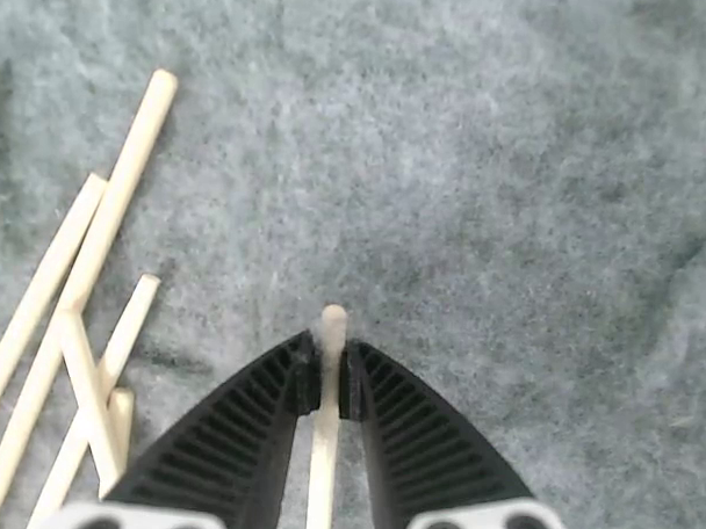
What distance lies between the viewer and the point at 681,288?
12.5 centimetres

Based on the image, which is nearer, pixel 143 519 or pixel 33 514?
pixel 143 519

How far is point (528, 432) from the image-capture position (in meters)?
0.13

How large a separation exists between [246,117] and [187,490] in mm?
84

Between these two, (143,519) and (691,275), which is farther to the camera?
(691,275)

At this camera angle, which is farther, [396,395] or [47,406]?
[47,406]

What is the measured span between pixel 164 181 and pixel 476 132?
7.7 cm

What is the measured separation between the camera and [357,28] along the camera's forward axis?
0.403ft

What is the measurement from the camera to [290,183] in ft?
0.42

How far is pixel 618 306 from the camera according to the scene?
0.13 m

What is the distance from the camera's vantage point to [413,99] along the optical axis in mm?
125

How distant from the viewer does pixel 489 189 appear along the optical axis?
126mm

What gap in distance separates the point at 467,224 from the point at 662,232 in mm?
45

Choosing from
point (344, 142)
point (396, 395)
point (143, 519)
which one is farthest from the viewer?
point (344, 142)

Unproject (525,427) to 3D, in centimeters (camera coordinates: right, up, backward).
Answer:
(4.3, -4.1, -13.3)

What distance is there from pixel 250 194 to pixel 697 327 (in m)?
0.11

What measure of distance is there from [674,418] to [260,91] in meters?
0.13

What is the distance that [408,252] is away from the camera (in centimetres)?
13.0

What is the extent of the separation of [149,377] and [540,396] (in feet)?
0.33

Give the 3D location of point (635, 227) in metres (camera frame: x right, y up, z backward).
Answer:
(0.066, 0.009, -0.124)

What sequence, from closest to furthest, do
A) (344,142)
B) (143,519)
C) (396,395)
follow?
1. (143,519)
2. (396,395)
3. (344,142)

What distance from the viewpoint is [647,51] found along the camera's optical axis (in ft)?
0.39

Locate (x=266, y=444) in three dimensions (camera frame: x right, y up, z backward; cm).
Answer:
(-1.5, -3.2, -9.3)
